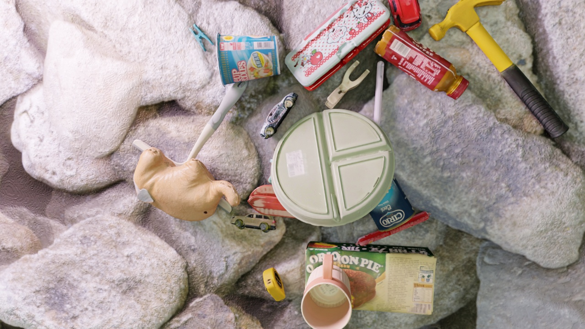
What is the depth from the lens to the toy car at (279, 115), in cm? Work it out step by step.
Edges: (293, 92), (263, 138)
Actual size parallel to the image plane ≈ 10.5 cm
Size in the image = √((293 − 263)² + (138 − 92)²) = 55 px
Focal length ≈ 420 px
Distance = focal length × actual size / size in the image = 420 × 10.5 / 55 = 80.2 cm
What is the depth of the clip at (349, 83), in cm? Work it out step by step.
Edges: (366, 69), (332, 108)
Actual size parallel to the image plane ≈ 9.8 cm
Size in the image = √((366 − 332)² + (108 − 69)²) = 52 px
Distance = focal length × actual size / size in the image = 420 × 9.8 / 52 = 79.2 cm
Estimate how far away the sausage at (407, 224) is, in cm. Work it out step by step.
Edges: (356, 244), (429, 213)
Actual size parallel to the image plane ≈ 15.1 cm
Size in the image = √((429 − 356)² + (244 − 213)²) = 79 px
Distance = focal length × actual size / size in the image = 420 × 15.1 / 79 = 80.3 cm
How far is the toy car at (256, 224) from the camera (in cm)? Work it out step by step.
Edges: (231, 219), (276, 225)
Actual size parallel to the image plane ≈ 9.0 cm
Size in the image = √((276 − 231)² + (225 − 219)²) = 45 px
Distance = focal length × actual size / size in the image = 420 × 9.0 / 45 = 84.0 cm
